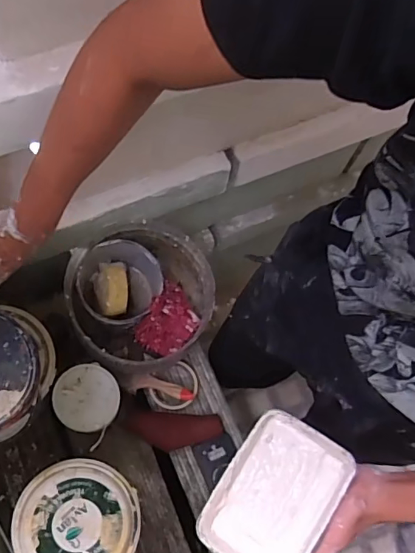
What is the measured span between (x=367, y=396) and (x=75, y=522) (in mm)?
457

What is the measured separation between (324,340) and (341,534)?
0.662 feet

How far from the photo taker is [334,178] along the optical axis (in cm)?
114.3

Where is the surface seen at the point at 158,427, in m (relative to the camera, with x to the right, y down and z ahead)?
(-0.096, 0.290, 0.880)

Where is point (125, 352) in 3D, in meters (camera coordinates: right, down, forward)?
(-0.172, 0.162, 0.965)

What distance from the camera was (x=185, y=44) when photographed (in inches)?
13.32

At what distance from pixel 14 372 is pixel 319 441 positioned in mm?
365

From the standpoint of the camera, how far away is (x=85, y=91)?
41.5 centimetres

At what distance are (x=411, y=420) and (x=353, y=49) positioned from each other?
1.267ft

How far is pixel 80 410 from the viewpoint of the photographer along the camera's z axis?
2.484ft

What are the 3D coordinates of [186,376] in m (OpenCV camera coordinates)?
(-0.048, 0.208, 0.958)

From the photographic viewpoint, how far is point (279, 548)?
52.0 centimetres

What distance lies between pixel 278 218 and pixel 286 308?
21.86 inches

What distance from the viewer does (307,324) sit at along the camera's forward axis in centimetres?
57.5

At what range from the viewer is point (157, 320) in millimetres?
839

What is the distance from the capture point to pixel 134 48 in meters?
0.369

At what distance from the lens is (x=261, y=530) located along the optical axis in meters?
0.530
